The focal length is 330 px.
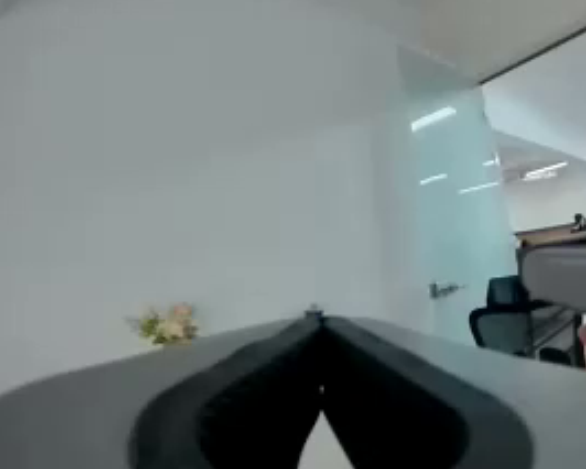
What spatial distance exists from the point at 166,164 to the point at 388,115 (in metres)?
1.102

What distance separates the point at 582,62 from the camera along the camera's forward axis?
1623mm

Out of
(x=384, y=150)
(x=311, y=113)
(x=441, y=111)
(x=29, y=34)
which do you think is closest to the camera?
(x=29, y=34)

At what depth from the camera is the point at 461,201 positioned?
5.724 feet

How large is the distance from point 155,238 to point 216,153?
1.223 ft

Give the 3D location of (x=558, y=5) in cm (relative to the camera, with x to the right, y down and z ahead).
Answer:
(155.6, -125.7, 128.2)

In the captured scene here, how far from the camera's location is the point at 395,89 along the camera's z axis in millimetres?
1610

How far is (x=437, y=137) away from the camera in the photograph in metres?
1.708

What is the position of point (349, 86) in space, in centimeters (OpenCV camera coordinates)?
(26.9, -70.7, 147.4)

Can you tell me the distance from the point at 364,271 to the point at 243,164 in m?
0.676

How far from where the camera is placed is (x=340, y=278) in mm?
1362

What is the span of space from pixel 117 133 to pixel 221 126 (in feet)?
1.218

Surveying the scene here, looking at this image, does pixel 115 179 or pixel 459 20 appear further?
pixel 459 20

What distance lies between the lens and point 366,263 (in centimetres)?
142.5

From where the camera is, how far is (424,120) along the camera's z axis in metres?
1.671

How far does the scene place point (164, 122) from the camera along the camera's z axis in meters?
1.096

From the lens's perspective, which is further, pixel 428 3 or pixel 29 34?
pixel 428 3

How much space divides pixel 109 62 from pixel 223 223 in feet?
2.358

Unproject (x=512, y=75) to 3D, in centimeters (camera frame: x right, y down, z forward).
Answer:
(156.0, -106.5, 187.8)

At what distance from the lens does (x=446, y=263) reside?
1.638m

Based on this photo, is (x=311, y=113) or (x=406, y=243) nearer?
(x=311, y=113)

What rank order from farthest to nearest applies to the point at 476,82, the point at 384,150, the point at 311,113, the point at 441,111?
the point at 476,82
the point at 441,111
the point at 384,150
the point at 311,113

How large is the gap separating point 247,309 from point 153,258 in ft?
1.195
